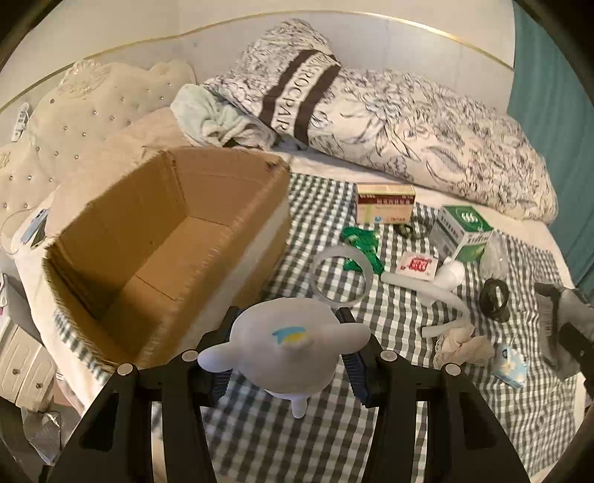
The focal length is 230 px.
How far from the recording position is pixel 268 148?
2.042 feet

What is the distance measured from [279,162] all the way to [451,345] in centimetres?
30.4

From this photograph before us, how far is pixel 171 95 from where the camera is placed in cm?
104.3

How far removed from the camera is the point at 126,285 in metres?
0.30

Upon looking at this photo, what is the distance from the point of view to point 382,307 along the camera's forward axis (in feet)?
0.92

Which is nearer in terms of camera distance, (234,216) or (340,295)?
(340,295)

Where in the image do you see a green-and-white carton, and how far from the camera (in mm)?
[462, 232], 281 mm

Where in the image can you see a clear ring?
(343, 278)

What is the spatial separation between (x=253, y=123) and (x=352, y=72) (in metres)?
0.33

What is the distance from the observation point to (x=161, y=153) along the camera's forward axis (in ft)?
0.97

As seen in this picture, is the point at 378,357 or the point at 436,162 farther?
the point at 436,162

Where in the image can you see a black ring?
(493, 297)

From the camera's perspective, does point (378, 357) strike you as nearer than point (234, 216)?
Yes

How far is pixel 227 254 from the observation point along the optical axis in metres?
0.17

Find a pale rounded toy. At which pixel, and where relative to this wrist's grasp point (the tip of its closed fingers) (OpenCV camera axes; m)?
(286, 342), offset (-0.001, -0.006, -0.060)

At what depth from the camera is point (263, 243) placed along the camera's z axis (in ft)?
0.76

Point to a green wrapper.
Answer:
(362, 245)

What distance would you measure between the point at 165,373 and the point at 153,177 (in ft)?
1.10

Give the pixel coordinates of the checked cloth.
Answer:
[371, 427]

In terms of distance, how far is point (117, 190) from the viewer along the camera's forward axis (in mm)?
247

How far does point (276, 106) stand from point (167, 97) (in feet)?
3.63

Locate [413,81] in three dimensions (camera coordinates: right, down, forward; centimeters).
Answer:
(38.6, -53.6, 47.9)

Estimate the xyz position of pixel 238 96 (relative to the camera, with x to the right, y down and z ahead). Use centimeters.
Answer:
(-13.2, -41.5, 48.7)
